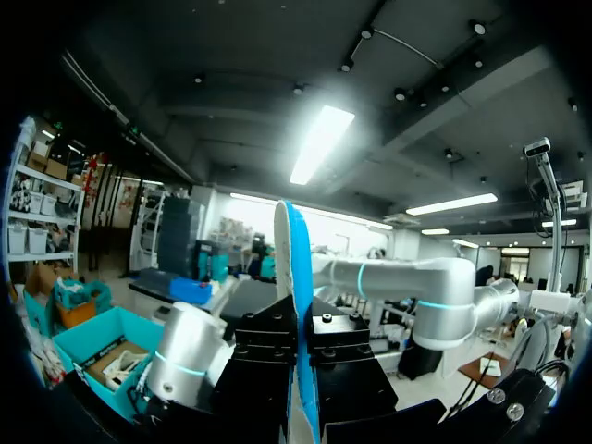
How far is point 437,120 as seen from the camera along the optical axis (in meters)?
1.363

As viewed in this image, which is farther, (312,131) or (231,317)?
(312,131)

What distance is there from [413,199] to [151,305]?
16.088ft

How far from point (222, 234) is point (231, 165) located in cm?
172.3

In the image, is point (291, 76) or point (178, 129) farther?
point (178, 129)

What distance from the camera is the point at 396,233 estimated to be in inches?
196.92

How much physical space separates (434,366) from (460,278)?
78.19 inches

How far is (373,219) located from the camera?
15.843 ft

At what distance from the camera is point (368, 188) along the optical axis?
4172 mm

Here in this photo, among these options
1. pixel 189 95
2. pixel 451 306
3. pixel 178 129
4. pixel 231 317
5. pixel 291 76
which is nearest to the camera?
pixel 451 306

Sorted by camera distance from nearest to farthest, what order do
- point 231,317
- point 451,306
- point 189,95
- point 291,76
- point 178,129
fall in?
point 451,306 < point 231,317 < point 291,76 < point 189,95 < point 178,129

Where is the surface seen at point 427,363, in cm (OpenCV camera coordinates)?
(126.3, 136.6, 129.0)

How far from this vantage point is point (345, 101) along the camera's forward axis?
1982mm

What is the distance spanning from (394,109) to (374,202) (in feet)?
10.388

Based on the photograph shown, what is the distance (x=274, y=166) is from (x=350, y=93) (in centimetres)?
258.0

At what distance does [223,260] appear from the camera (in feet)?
6.886

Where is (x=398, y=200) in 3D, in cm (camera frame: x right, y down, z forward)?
(232.9, -66.1, 429.8)

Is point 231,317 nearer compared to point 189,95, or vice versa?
point 231,317

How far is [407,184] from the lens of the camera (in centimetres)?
345.4

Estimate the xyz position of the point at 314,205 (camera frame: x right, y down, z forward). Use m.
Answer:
(0.297, -0.527, 4.712)

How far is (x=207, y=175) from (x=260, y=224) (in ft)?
6.275

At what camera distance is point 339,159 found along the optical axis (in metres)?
3.219

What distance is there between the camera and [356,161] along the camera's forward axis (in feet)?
9.436
